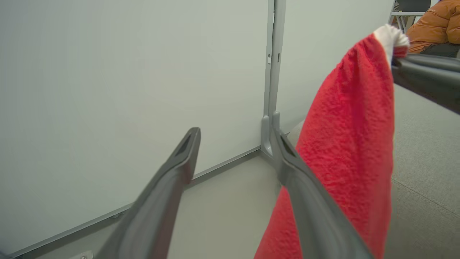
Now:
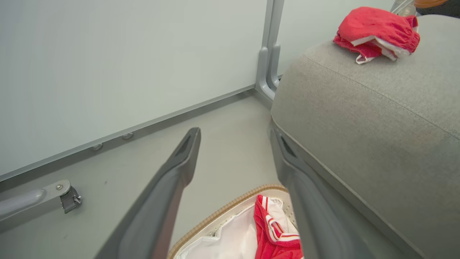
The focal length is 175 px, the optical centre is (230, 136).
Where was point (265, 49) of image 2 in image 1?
[266, 117]
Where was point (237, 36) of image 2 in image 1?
[242, 112]
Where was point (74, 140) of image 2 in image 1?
[100, 207]
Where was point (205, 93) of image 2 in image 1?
[217, 158]
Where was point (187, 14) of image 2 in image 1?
[202, 102]
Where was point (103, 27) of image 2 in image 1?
[138, 117]
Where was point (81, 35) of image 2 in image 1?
[121, 124]
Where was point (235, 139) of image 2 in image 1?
[245, 200]
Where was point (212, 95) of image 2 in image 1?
[222, 159]
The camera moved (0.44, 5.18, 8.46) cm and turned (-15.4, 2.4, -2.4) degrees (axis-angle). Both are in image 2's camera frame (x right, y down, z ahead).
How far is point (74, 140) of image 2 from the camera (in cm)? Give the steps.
Match in image 1: (100, 207)
Lens distortion: too large to triangulate
Depth by eye ≈ 52.2 cm
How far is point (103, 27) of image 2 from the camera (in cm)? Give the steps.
Match in image 1: (138, 117)
Lens distortion: too large to triangulate
Depth by eye ≈ 39.6 cm
